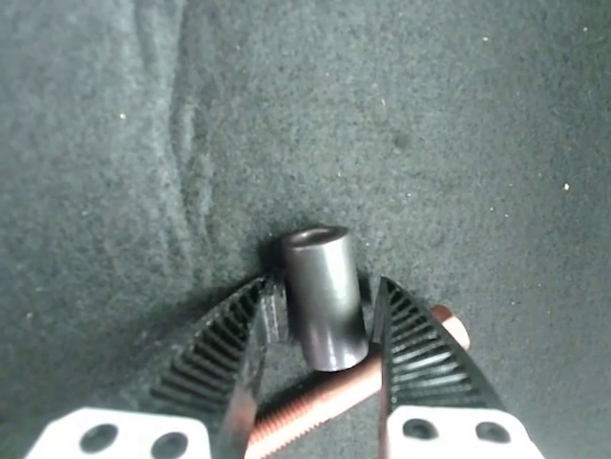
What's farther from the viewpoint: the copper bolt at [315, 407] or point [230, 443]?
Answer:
copper bolt at [315, 407]
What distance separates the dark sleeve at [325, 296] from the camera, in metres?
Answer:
0.120
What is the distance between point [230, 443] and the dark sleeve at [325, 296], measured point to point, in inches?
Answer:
1.8
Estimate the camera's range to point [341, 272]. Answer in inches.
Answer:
4.7
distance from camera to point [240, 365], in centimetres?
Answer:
9.5
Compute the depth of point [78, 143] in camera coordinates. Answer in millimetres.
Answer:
109
